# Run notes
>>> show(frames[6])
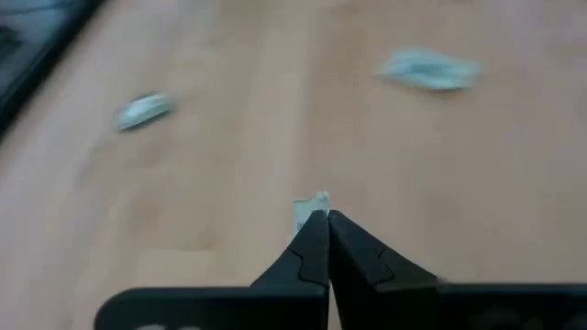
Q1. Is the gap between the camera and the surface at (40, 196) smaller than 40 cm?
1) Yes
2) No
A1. 1) Yes

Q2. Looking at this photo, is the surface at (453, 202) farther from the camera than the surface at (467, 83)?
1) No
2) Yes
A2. 1) No

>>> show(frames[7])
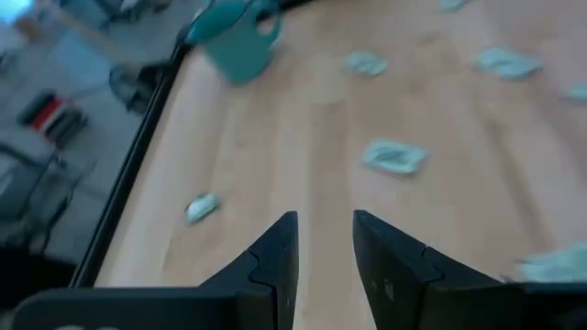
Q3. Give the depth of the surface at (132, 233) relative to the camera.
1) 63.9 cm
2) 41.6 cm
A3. 2) 41.6 cm

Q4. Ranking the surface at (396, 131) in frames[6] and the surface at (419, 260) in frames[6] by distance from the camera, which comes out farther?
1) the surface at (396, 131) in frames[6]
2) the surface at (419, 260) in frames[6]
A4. 1) the surface at (396, 131) in frames[6]

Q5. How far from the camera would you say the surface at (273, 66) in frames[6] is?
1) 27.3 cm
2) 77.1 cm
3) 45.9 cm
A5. 1) 27.3 cm

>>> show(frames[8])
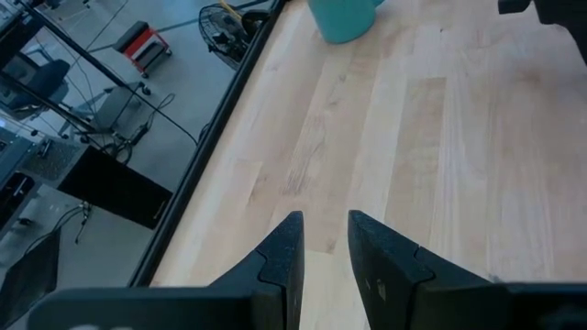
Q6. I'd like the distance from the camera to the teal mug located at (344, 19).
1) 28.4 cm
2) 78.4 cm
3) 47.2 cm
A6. 3) 47.2 cm

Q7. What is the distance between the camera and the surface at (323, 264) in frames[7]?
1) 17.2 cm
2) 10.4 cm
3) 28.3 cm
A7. 3) 28.3 cm

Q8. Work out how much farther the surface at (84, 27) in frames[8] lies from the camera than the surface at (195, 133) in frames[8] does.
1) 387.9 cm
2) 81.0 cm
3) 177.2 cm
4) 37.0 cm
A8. 3) 177.2 cm

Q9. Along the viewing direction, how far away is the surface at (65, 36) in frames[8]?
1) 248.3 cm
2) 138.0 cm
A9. 1) 248.3 cm

